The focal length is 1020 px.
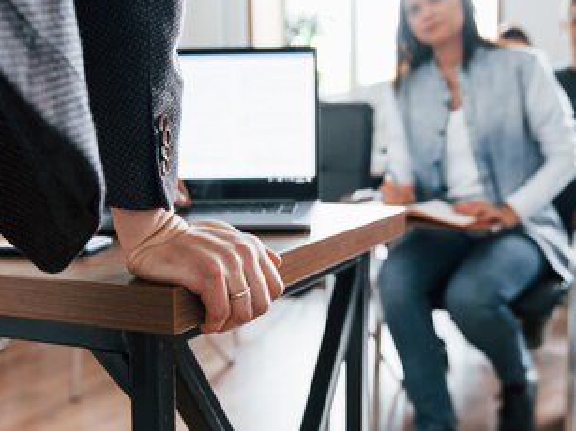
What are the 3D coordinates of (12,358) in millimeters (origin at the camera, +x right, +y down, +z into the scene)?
(-966, 502, 3558)

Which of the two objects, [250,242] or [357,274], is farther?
[357,274]

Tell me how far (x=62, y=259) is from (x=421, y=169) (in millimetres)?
2203

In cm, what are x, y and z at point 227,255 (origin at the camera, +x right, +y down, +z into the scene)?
(-5, 3, 79)

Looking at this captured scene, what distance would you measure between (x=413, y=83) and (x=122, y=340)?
2.05m

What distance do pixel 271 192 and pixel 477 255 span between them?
114 cm

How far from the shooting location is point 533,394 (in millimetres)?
2666

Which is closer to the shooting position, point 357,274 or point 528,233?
point 357,274

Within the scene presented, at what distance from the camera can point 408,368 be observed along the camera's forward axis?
8.40ft

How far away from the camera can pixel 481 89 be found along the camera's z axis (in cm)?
273

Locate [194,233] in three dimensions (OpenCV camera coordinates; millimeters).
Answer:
(-75, 14, 816)

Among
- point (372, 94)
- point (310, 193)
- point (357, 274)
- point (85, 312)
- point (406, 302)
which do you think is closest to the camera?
point (85, 312)

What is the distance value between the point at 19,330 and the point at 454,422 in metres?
1.70

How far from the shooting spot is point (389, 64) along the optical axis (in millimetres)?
7338

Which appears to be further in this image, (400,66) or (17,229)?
(400,66)

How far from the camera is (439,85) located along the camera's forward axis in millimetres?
2804

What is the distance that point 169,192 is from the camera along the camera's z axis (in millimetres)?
810

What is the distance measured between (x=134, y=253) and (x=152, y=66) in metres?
0.15

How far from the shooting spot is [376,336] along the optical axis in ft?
9.40

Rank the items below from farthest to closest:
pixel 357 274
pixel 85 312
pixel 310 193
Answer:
pixel 310 193 → pixel 357 274 → pixel 85 312

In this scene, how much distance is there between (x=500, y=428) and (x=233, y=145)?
135cm

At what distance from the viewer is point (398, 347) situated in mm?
2577

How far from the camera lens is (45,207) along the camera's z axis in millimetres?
668
